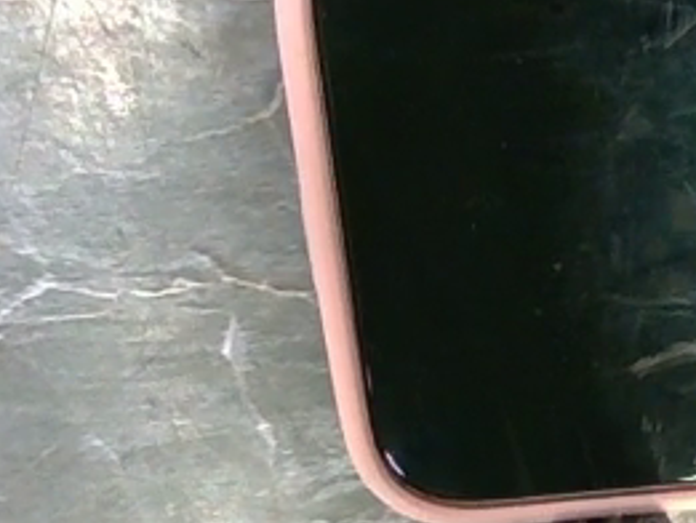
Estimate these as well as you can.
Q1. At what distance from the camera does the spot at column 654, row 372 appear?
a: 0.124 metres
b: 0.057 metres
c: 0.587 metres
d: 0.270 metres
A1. a

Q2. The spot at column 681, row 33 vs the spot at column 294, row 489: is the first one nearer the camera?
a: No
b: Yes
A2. b

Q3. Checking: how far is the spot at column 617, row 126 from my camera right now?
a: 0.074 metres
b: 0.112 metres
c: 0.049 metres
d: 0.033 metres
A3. b

